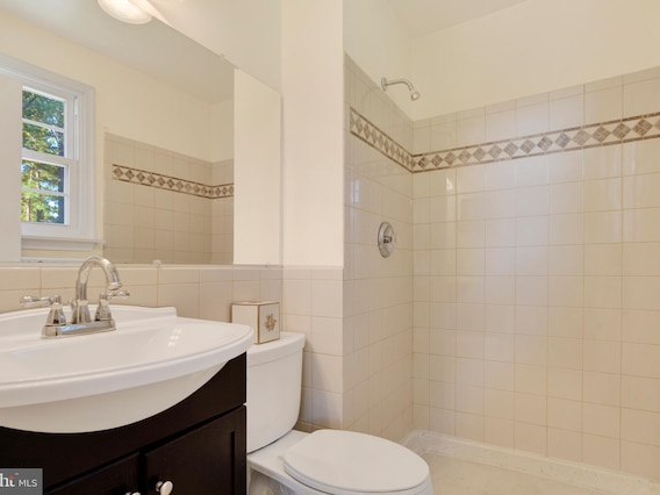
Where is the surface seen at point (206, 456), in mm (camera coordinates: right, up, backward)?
(-274, -463, -854)

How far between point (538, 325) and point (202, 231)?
1706mm

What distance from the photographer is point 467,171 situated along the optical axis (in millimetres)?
2159

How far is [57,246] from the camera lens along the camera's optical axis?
40.6 inches

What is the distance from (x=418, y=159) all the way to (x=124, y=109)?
162 centimetres

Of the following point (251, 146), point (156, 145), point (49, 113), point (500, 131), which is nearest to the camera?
point (49, 113)

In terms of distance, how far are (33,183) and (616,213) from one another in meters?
2.27

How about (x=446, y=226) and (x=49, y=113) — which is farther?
(x=446, y=226)

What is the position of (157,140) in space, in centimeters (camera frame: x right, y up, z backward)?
(-59, 37, -132)

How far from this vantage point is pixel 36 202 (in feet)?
3.29

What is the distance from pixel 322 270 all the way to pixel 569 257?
1.26 metres

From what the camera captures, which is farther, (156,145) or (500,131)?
(500,131)

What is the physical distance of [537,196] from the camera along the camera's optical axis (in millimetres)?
1975

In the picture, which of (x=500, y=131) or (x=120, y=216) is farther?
(x=500, y=131)

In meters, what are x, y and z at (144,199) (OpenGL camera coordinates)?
(-0.62, 0.16, -1.29)

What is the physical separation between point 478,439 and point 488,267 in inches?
37.4

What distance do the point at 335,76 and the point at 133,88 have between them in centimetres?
80

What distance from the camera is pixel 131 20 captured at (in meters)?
1.22

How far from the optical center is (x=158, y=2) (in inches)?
50.9

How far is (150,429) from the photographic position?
2.39 feet

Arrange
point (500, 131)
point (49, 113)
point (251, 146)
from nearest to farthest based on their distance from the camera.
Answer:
point (49, 113) → point (251, 146) → point (500, 131)

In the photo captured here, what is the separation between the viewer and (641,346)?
1.76 metres

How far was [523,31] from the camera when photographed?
6.64 feet
